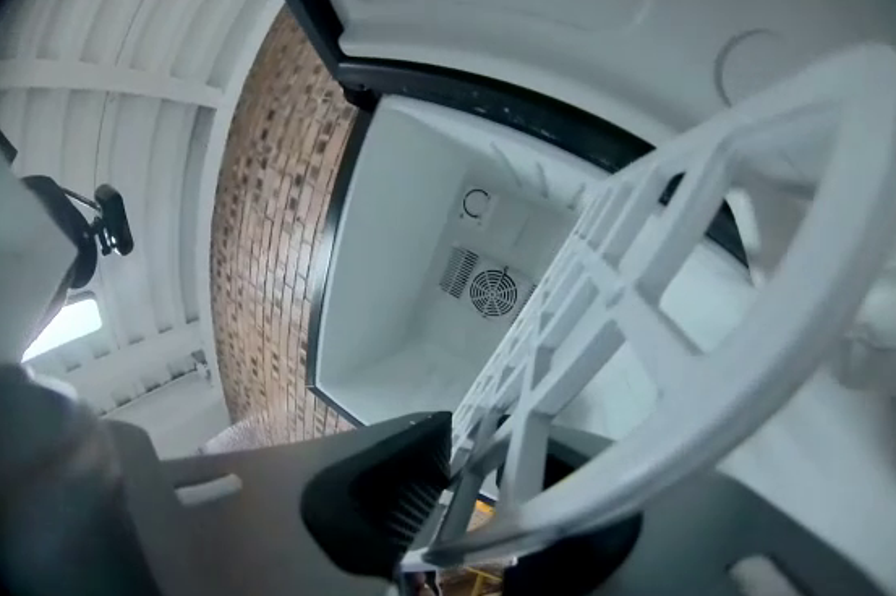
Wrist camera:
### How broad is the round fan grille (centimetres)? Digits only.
8

